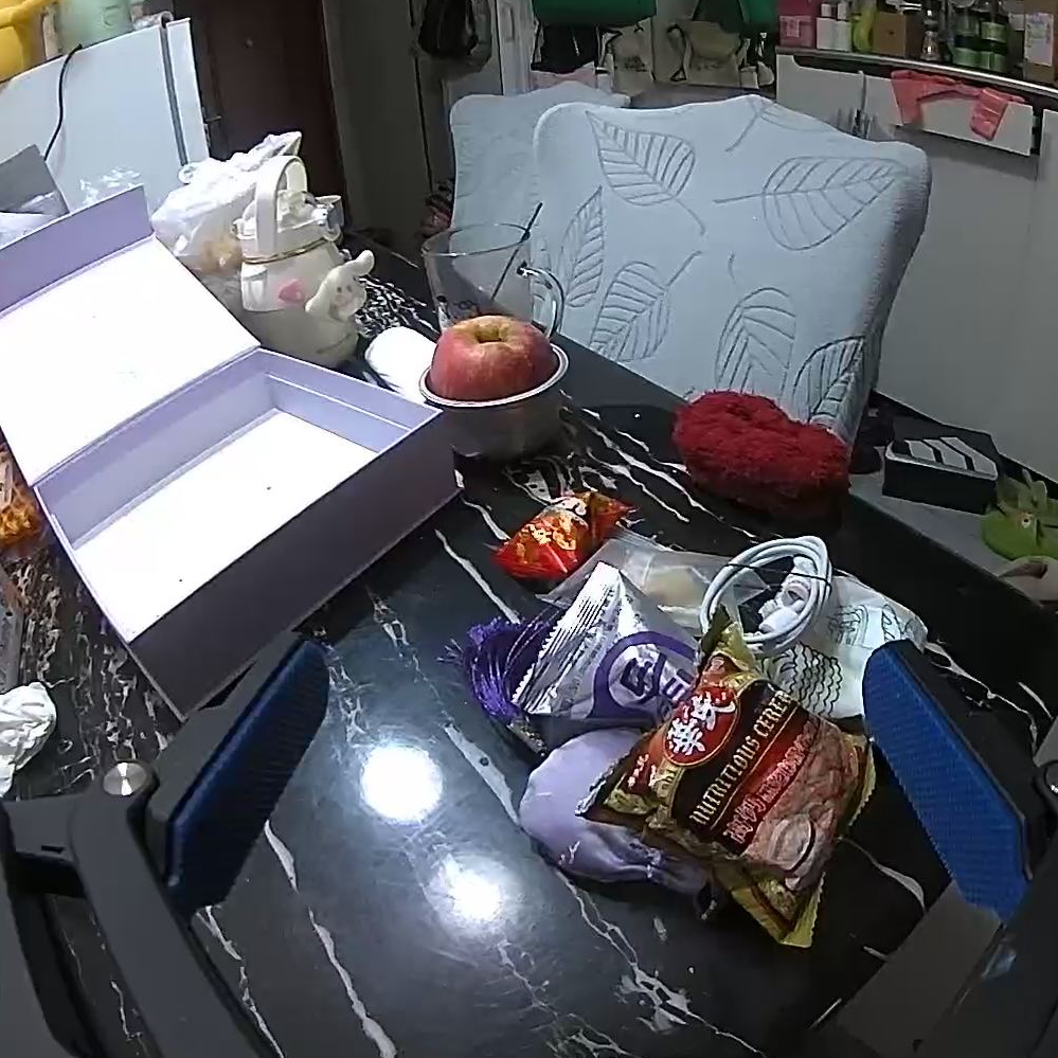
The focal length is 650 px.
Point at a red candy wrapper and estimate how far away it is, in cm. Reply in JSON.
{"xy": [548, 549], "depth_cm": 31.2}
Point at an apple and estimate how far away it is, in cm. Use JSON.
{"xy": [483, 358], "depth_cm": 37.7}
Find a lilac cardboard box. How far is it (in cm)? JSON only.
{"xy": [212, 482], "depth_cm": 41.3}
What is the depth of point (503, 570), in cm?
34.2
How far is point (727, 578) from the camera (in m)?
0.263
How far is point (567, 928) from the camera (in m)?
0.185
